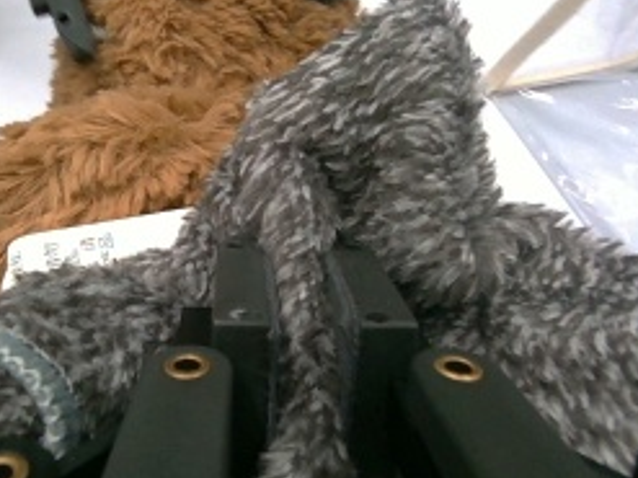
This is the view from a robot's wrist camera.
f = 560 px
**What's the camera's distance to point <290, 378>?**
It's roughly 3.2 inches from the lens.

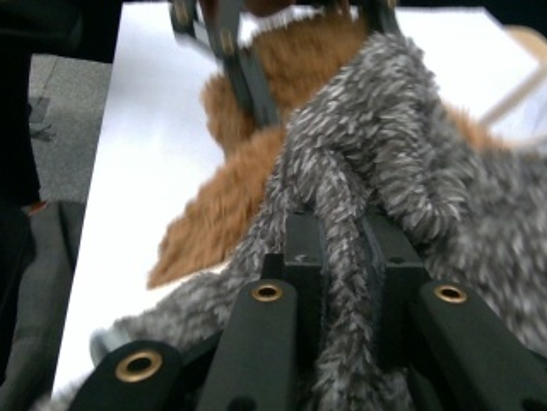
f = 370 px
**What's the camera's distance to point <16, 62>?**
It's roughly 14.6 inches from the lens.

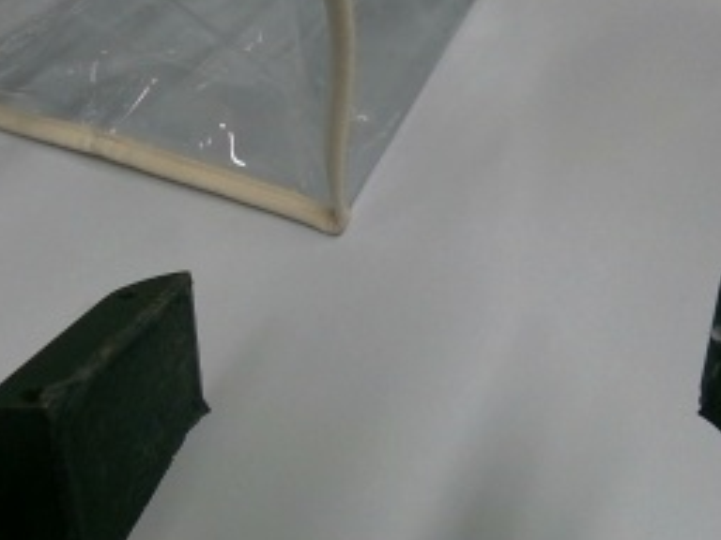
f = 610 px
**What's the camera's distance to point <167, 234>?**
It's roughly 9.4 inches from the lens.

